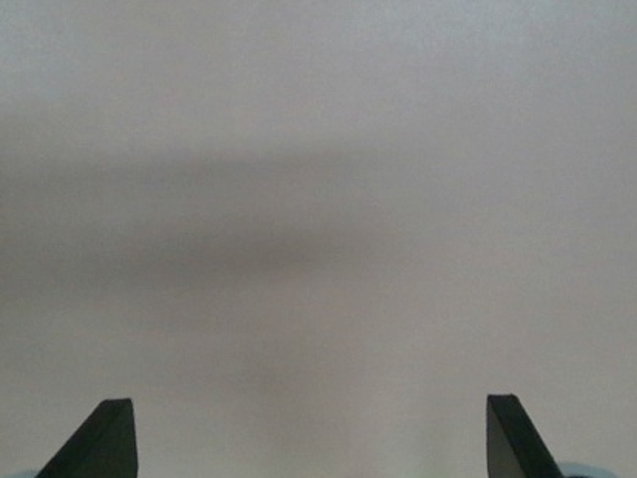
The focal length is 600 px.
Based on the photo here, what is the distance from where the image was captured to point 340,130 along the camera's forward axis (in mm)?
633

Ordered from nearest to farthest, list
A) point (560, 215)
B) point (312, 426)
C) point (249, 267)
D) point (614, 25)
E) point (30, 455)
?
point (614, 25) < point (560, 215) < point (249, 267) < point (312, 426) < point (30, 455)

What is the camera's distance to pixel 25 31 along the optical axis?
637 mm

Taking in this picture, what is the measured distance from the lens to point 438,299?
2.219 ft

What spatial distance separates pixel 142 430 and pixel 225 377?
0.429 ft

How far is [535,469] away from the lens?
0.117 meters

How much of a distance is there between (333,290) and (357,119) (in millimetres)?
195

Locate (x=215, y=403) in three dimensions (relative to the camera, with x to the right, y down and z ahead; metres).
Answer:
(-0.123, 0.196, 0.743)

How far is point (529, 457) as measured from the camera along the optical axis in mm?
120

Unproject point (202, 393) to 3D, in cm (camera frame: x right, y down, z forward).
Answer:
(-13.7, 18.4, 74.0)

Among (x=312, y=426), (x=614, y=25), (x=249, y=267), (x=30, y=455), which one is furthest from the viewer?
(x=30, y=455)

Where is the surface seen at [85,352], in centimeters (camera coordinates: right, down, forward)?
(-27.7, 13.4, 74.0)

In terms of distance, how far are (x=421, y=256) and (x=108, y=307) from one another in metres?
0.369

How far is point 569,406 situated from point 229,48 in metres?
0.560

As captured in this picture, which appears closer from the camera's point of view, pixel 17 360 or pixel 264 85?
pixel 264 85

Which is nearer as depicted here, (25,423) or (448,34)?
(448,34)

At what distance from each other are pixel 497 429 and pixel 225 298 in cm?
58.3

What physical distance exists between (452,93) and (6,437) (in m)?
0.685

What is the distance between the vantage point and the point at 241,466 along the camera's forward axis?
0.764 metres

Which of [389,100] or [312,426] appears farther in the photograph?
[312,426]

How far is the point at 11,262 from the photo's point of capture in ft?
2.350

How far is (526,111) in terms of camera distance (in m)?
0.608

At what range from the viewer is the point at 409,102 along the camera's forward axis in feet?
2.026
